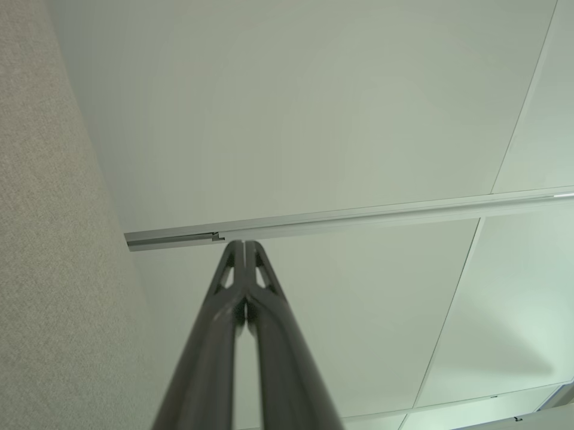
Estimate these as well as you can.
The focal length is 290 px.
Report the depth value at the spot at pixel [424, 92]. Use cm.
Around 55.7 centimeters.
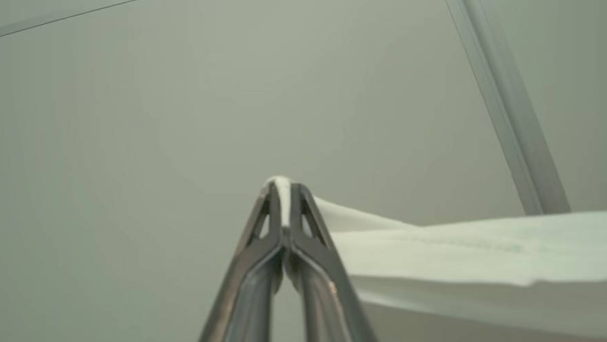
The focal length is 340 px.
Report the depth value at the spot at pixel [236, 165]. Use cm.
Around 45.2 centimeters.
